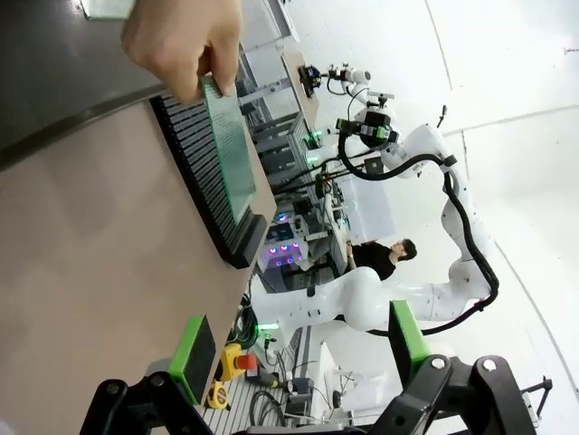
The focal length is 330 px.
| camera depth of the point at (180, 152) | 1.8 feet |
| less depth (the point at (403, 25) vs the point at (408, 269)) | the point at (403, 25) |
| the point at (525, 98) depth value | 12.1 feet |
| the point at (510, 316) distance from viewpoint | 9.3 feet |
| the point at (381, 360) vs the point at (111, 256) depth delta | 9.4 feet |
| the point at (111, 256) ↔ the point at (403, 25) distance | 14.5 feet |
